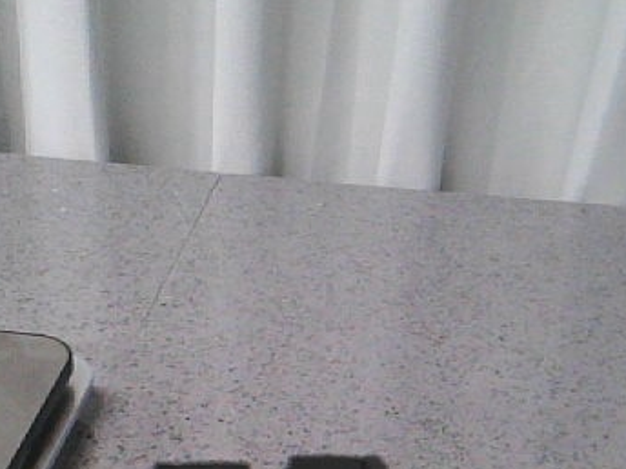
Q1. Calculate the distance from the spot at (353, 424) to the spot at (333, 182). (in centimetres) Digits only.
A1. 32.1

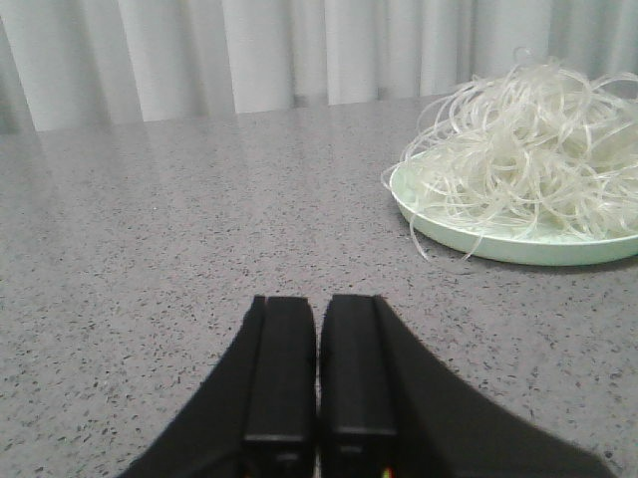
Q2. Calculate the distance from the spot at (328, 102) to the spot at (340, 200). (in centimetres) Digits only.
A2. 34.6

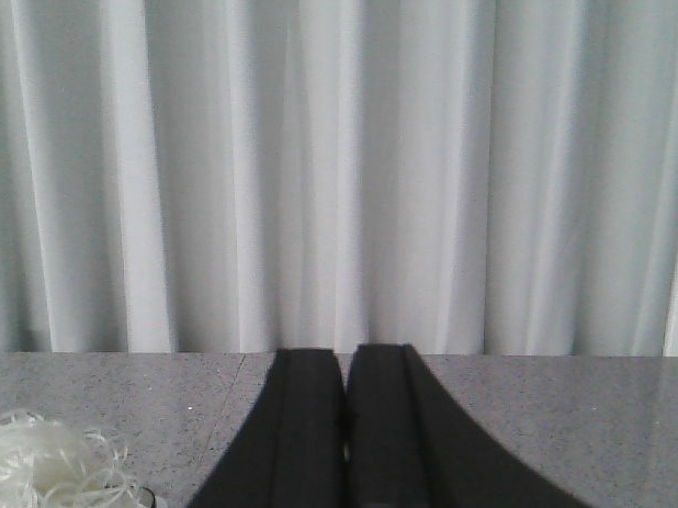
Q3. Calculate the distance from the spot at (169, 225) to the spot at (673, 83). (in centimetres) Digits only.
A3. 65.4

